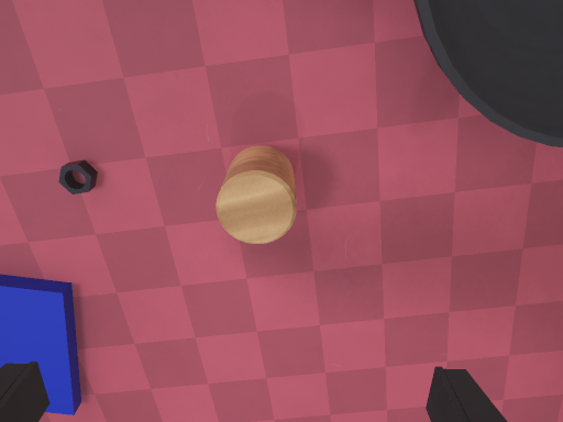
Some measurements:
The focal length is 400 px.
Question: What is the depth value of the nut at (70, 180) in cm? Leave out the unit.
Answer: 17.5

Question: distance from camera to the cylinder at (257, 196) in cm? Leave out the unit.
Answer: 14.1

Question: In three-dimensional space, how far apart are the cylinder at (257, 196) and the nut at (70, 180) in cm? Leave out the unit.
Answer: 9.1

Question: Which one's nearer, pixel (219, 44) or pixel (412, 310)?
Answer: pixel (219, 44)

Question: How far is pixel (30, 185) from me, looking through this camera in cm? Leave out the unit.
Answer: 17.9

